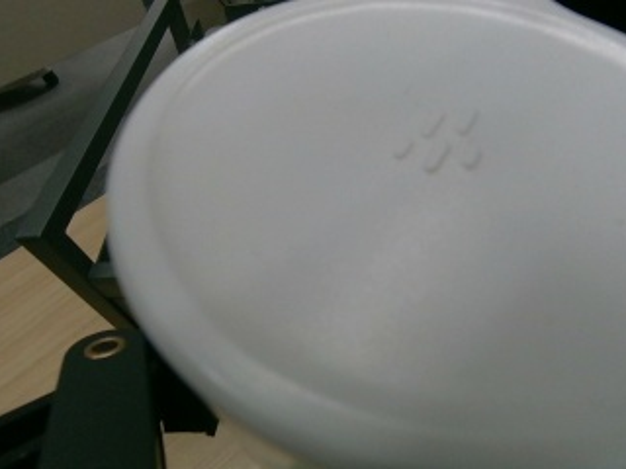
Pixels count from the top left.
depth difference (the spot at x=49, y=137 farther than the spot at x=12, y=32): 0.4 m
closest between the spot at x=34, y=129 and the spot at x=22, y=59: the spot at x=22, y=59
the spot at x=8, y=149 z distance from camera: 1.6 m
